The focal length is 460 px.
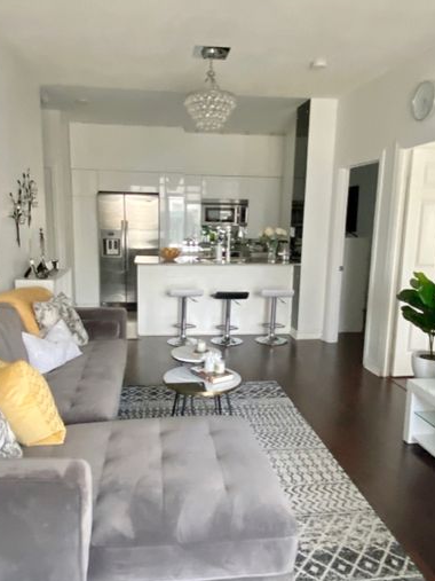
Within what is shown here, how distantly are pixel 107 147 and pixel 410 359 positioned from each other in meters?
4.83

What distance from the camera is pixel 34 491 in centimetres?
125

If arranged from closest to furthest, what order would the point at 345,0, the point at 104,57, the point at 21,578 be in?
the point at 21,578 < the point at 345,0 < the point at 104,57

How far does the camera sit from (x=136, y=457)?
175cm

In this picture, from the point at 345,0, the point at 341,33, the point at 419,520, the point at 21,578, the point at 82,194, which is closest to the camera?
the point at 21,578

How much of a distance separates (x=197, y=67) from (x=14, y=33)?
145 centimetres

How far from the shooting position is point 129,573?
1366 millimetres

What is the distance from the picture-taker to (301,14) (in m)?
2.87

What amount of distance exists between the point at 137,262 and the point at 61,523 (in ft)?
13.5

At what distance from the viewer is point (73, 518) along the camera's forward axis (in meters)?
1.27

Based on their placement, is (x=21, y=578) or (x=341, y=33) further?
(x=341, y=33)

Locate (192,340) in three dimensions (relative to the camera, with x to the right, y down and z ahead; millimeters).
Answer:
(-276, 547, 4932)

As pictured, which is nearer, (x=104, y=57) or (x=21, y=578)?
(x=21, y=578)

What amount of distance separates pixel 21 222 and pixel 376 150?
3193 mm

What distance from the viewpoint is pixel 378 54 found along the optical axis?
3.54 m

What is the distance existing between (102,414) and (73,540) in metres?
1.00

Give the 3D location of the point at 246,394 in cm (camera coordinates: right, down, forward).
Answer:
(22, 81, 357)

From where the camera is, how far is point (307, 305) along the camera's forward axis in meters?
5.31

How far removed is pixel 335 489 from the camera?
236 centimetres

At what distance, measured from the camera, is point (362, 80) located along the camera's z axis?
4.29 m

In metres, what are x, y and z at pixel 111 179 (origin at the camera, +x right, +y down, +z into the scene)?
(-1.54, -1.60, 6.60)

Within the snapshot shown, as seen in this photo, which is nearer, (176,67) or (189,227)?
(176,67)

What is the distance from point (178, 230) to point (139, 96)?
238cm
